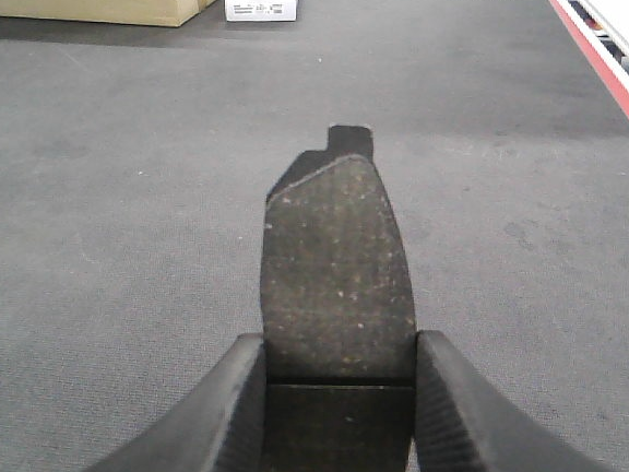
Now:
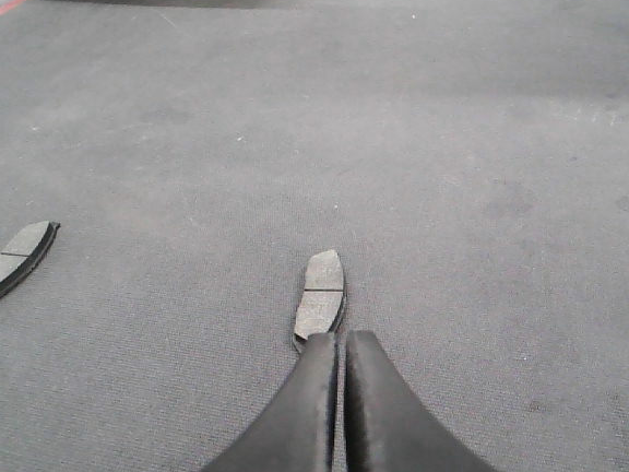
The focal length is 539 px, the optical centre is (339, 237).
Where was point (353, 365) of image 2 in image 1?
on the gripper
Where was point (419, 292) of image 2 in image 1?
hidden
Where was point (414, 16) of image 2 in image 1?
[320, 60]
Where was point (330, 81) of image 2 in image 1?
[237, 117]
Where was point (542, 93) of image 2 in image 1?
[438, 131]
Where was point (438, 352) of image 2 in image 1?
hidden
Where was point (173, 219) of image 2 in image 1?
[63, 254]
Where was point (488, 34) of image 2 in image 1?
[389, 77]
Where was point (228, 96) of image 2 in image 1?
[131, 131]
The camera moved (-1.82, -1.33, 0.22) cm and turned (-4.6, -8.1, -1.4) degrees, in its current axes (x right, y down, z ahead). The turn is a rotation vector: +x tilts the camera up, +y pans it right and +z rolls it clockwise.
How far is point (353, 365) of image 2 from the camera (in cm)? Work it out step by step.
Same point in image 1: it moves with the camera, so can't triangulate
Estimated depth ≈ 10.3 cm
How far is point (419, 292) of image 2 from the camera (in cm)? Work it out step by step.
Same point in image 1: hidden, so can't triangulate
Estimated depth ≈ 44.4 cm
